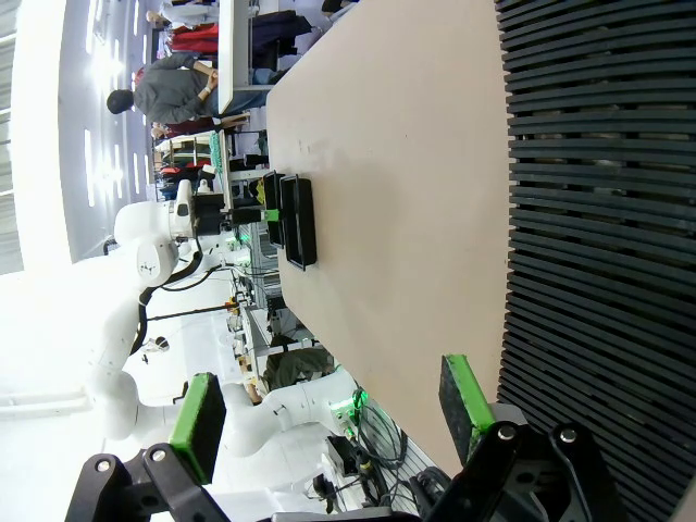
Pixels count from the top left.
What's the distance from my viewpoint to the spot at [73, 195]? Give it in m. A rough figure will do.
3.5 metres
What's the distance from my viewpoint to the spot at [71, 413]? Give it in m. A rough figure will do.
3.3 metres
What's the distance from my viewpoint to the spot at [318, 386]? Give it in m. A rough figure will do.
1.0 metres
